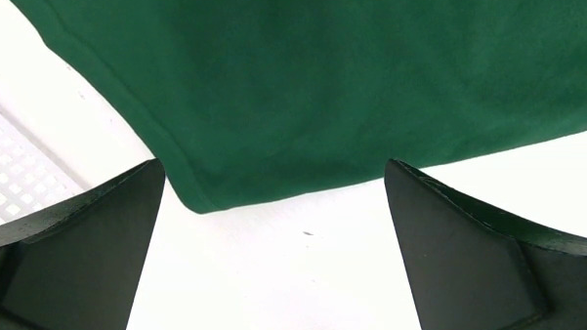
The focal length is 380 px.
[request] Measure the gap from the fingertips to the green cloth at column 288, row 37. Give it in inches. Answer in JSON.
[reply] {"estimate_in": 3.6}
